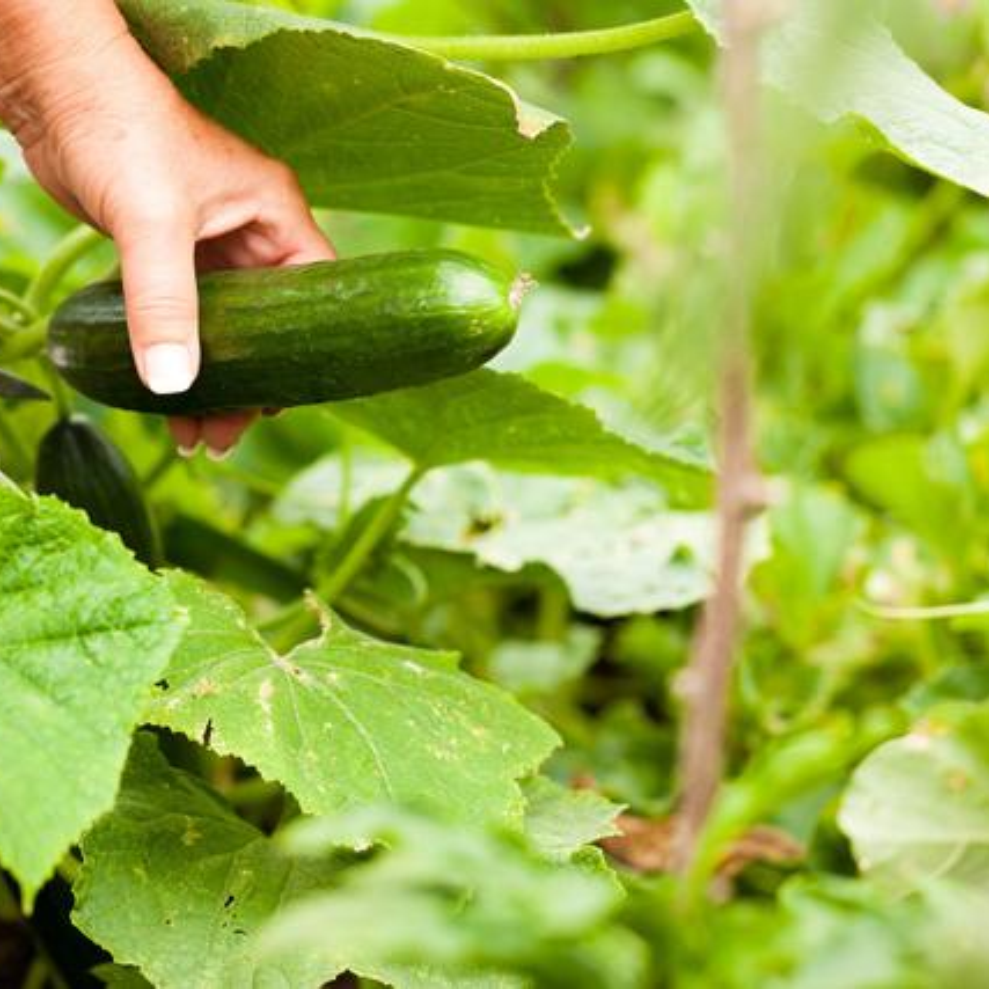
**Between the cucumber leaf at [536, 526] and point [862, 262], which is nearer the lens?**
the cucumber leaf at [536, 526]

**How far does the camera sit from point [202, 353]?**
82.9 centimetres

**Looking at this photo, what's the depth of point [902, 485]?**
112.8 centimetres

